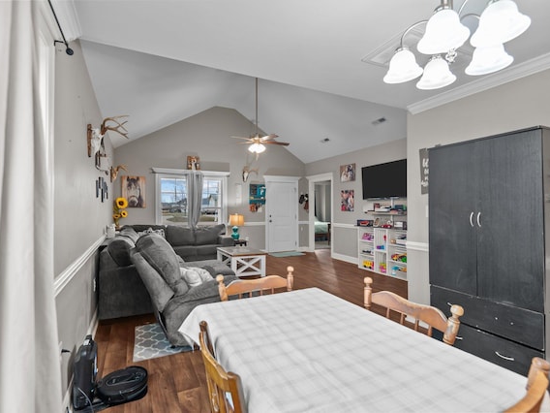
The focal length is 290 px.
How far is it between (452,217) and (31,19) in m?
2.91

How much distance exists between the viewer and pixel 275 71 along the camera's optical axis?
2.55 meters

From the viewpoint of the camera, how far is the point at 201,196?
6863mm

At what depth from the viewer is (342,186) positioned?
6895 millimetres

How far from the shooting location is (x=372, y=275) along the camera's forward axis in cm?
545

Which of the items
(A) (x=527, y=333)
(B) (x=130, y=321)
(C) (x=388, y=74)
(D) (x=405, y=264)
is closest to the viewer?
(C) (x=388, y=74)

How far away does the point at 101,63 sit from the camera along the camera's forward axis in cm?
254

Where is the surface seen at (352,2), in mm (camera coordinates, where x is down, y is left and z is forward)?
(-1166, -444, 1648)

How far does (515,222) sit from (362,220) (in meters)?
3.98

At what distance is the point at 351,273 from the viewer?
5.56 m

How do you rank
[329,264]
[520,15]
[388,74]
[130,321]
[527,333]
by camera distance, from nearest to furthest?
[520,15], [388,74], [527,333], [130,321], [329,264]

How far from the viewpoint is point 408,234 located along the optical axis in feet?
11.3

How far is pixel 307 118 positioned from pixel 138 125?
341cm

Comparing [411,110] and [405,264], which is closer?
[411,110]

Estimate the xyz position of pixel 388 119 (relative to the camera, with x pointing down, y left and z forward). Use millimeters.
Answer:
(-1527, -1998, 5089)

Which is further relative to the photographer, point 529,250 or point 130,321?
point 130,321

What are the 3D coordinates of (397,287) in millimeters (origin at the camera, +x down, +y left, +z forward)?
(1312, -1984, 4698)

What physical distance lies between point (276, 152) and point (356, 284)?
4397 mm

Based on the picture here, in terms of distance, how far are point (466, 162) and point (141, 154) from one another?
6.09m

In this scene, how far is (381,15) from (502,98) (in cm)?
163

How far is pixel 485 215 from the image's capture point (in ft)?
7.59

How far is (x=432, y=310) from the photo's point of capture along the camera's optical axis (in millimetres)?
1357

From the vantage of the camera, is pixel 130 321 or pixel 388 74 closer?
pixel 388 74
